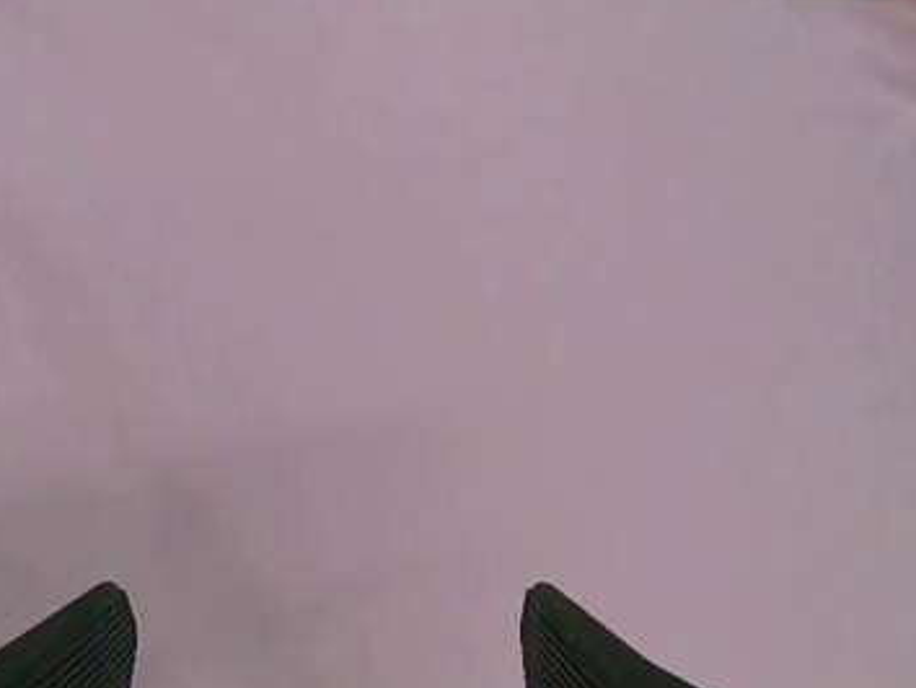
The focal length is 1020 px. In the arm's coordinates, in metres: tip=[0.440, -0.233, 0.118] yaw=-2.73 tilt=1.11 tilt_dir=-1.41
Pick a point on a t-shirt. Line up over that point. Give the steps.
T-shirt: at (319, 272)
Going straight down, the gripper lands at: (154, 614)
Error right in the image ≈ 0.041 m
Error up in the image ≈ 0.090 m
Image right, in the arm's axes = (cos(yaw), sin(yaw)) = (cos(-2.73), sin(-2.73)) = (-0.916, -0.400)
Image up, in the arm's axes = (-sin(yaw), cos(yaw)) = (0.400, -0.916)
Move = error right · image right + error up · image up = 0.041 · (-0.916, -0.400) + 0.090 · (0.400, -0.916) = (-0.002, -0.099) m
New position = tip + move = (0.440, -0.233) + (-0.002, -0.099) = (0.438, -0.332) m
Distance to move = √((-0.002)² + (-0.099)²) = 0.099 m
Lined up before the move (within 0.02 m)? 0.099 ≥ 0.02, so no
